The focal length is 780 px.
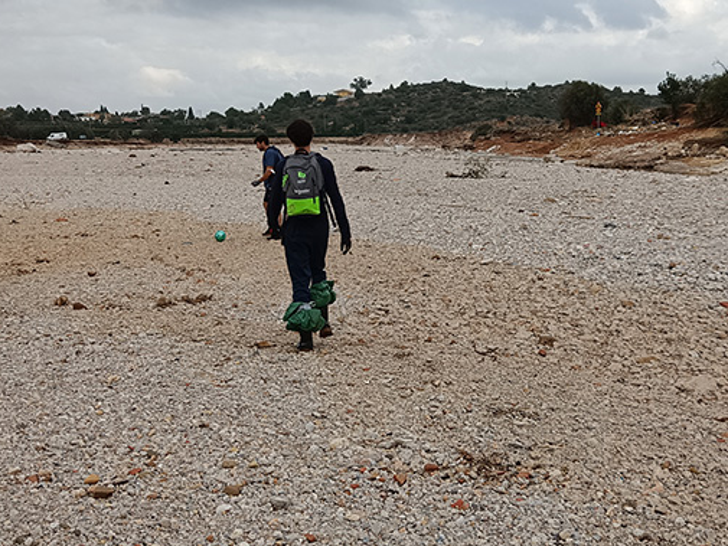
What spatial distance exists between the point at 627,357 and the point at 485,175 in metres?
17.3

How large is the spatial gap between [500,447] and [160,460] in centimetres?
215

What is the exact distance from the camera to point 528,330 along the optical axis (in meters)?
8.30

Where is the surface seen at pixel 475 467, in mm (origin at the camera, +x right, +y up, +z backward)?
(680, -1184, -4871)

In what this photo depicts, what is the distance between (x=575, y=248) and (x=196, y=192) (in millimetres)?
13945

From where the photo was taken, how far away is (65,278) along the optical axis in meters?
10.6

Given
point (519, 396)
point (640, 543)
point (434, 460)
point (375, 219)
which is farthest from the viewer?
point (375, 219)

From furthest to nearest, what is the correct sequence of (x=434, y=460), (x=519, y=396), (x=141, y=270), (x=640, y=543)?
1. (x=141, y=270)
2. (x=519, y=396)
3. (x=434, y=460)
4. (x=640, y=543)

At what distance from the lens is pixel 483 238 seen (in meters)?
13.3

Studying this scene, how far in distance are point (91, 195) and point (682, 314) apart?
59.2 feet

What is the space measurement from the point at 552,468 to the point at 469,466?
515 mm

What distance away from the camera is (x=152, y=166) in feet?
118

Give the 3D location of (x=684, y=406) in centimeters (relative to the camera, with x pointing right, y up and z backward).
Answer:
(251, -105, -620)

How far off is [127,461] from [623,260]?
8.16 m

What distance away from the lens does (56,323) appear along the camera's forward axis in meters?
8.17

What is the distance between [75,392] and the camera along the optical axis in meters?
6.04

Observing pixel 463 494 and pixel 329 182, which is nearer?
pixel 463 494

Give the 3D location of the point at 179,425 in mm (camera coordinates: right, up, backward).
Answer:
(-1249, -1028, -5405)

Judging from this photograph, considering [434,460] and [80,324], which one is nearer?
[434,460]

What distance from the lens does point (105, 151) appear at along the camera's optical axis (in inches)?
2072

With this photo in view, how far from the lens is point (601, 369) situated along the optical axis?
23.2 ft

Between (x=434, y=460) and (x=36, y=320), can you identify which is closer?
(x=434, y=460)

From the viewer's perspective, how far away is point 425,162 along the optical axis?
35249 mm
